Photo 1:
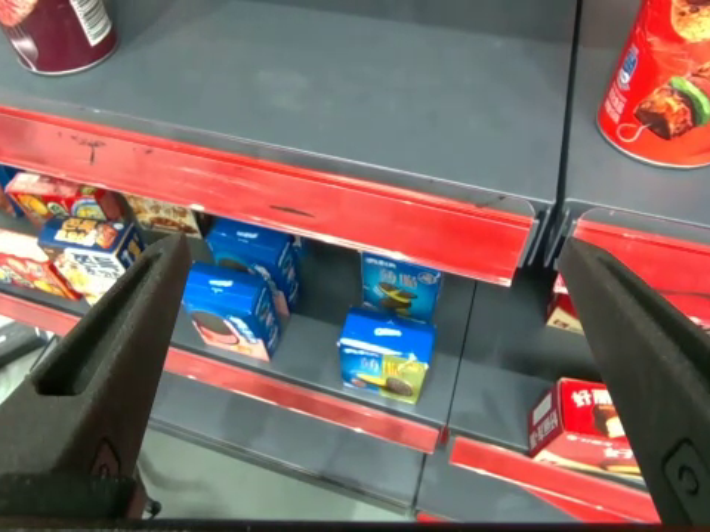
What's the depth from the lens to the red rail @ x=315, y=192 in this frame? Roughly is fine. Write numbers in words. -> twenty-seven centimetres
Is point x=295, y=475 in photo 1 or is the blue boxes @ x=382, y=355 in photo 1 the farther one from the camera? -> point x=295, y=475 in photo 1
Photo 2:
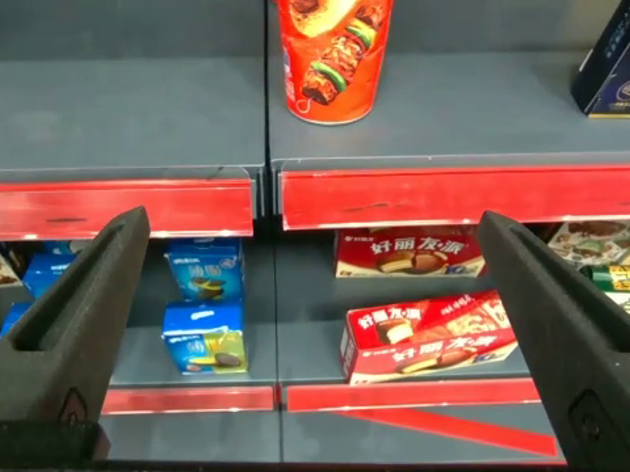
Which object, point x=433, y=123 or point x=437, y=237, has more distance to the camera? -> point x=437, y=237
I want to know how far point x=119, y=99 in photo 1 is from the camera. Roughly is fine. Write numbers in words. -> thirty centimetres
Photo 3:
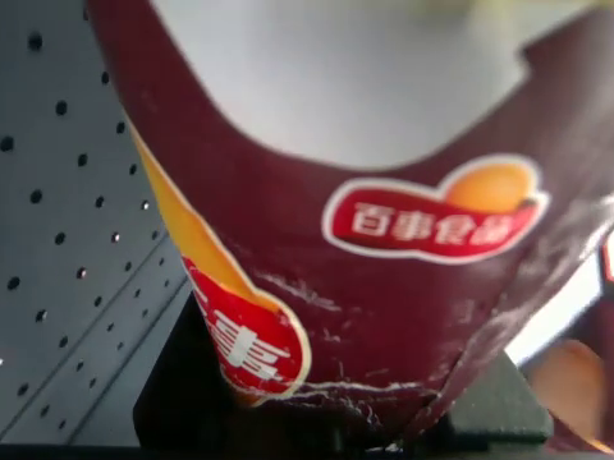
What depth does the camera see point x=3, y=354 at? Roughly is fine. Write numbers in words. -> sixteen centimetres
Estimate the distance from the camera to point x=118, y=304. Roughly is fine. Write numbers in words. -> twenty-three centimetres
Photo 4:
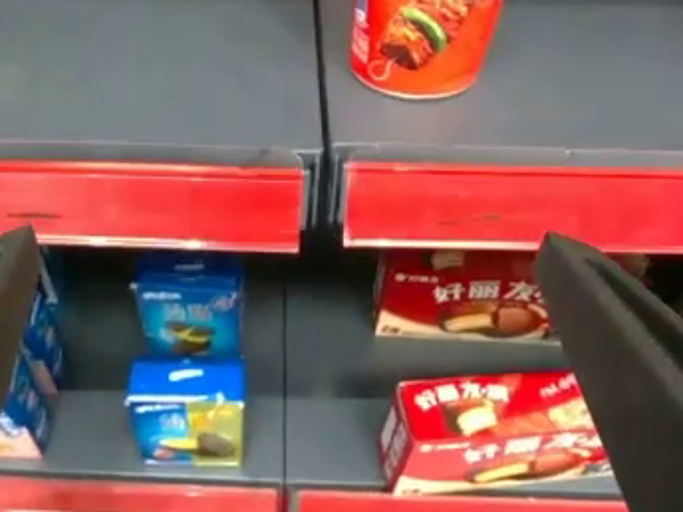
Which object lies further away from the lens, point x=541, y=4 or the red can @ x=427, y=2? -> point x=541, y=4
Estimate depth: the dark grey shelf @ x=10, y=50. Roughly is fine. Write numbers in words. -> thirty-three centimetres
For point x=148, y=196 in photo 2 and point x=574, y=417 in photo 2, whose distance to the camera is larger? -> point x=148, y=196 in photo 2
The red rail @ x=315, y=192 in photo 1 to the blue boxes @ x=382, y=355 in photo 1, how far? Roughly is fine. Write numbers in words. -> twenty-eight centimetres
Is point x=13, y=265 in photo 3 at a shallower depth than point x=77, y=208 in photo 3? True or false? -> true
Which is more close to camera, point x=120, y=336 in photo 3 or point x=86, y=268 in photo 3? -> point x=86, y=268 in photo 3
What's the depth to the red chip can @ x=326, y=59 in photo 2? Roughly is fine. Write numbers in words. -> twenty-seven centimetres
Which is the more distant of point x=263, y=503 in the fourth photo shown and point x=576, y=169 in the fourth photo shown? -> point x=263, y=503 in the fourth photo shown
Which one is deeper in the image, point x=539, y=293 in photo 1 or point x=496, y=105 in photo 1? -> point x=539, y=293 in photo 1
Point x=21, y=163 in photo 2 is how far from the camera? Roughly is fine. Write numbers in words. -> twenty-eight centimetres
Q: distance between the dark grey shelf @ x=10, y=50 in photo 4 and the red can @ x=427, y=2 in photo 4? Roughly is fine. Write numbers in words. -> twenty-two centimetres
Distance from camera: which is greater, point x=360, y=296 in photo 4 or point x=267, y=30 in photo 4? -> point x=360, y=296 in photo 4
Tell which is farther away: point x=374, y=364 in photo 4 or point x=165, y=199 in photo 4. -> point x=374, y=364 in photo 4
